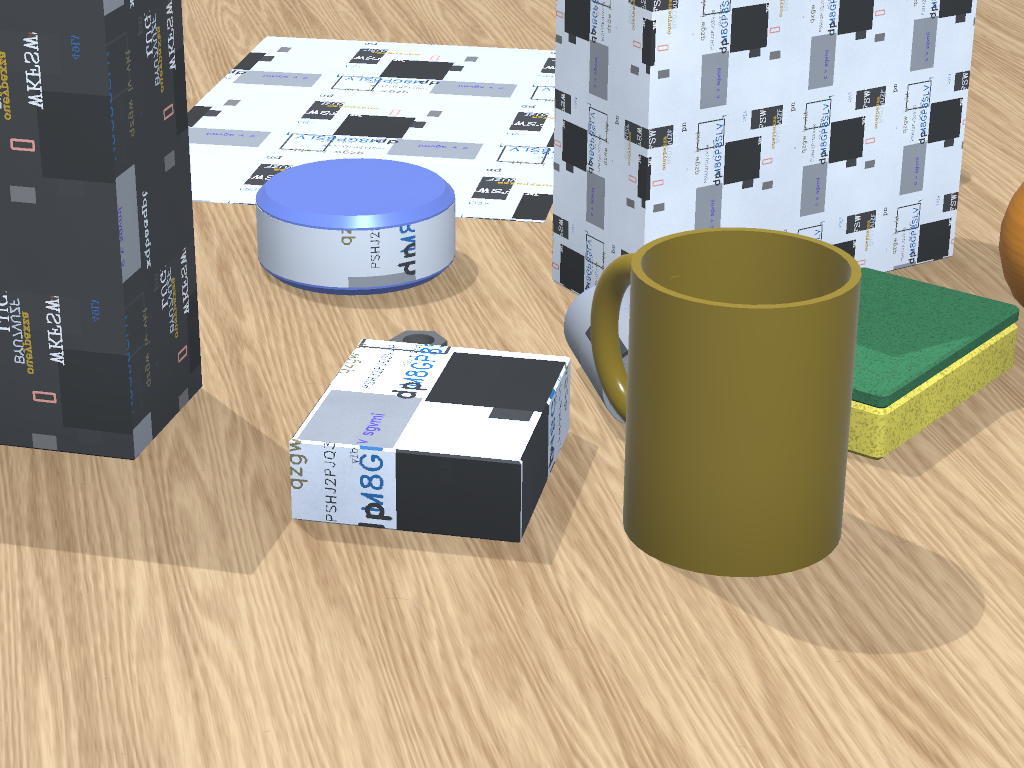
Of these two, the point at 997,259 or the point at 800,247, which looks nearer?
the point at 800,247

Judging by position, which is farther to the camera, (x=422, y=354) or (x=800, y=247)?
(x=422, y=354)

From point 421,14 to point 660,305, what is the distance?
71.4cm

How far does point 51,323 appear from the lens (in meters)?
0.741

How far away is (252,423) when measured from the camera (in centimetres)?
78.5

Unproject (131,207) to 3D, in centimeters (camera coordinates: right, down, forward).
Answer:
(-12.8, -6.0, 72.9)

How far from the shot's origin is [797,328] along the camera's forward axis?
2.135 feet

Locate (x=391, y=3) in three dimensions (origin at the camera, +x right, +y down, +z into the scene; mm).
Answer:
(-76, -239, 1362)

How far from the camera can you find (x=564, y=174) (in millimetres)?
893

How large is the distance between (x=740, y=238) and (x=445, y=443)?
0.118 metres

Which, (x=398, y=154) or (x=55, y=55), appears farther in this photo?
(x=398, y=154)

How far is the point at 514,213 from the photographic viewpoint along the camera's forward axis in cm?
99.7

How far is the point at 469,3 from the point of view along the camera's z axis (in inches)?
53.67

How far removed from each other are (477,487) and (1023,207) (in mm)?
277

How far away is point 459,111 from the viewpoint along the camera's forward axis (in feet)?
3.760

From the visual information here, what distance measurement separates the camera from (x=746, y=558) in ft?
2.231

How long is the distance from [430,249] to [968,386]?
9.26 inches
